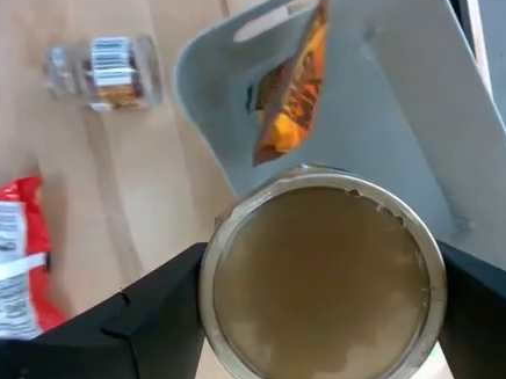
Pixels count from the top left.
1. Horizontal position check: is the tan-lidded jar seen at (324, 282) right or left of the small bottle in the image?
Right
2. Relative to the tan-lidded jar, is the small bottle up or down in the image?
Up
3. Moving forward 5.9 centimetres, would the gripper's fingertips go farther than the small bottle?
No
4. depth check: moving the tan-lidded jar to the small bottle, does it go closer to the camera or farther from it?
Farther
